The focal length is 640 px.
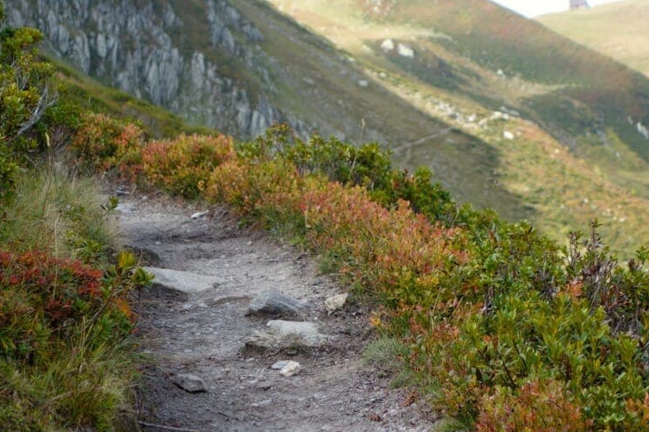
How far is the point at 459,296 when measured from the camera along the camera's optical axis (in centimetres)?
585

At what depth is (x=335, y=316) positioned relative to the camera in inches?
277

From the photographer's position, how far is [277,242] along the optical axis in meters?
9.64

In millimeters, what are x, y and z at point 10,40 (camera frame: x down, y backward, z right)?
(-2127, -7664, -3814)

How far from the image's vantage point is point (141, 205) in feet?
42.5

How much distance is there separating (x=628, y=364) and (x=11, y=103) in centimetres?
496

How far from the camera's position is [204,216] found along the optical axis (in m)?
11.7

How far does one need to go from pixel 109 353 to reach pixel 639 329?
406cm

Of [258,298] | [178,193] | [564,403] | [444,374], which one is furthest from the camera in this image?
[178,193]

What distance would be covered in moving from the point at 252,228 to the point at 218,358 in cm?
438

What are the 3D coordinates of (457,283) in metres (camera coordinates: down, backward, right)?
(0.61, -5.83, 1.21)

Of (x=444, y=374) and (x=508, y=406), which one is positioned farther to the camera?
(x=444, y=374)

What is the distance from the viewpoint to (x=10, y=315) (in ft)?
13.1

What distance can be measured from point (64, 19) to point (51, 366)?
222ft

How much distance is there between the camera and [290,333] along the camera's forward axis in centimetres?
651

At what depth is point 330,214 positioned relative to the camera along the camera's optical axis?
8777 mm

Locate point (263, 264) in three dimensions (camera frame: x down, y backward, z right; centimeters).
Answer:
(68, -901, -87)

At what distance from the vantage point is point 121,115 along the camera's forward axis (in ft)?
78.0

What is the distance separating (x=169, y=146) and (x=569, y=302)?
10653 mm

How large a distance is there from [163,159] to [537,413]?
36.7 feet

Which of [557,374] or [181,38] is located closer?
[557,374]

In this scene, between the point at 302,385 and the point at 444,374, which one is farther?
the point at 302,385

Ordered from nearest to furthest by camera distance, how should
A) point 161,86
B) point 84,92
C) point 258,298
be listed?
point 258,298
point 84,92
point 161,86
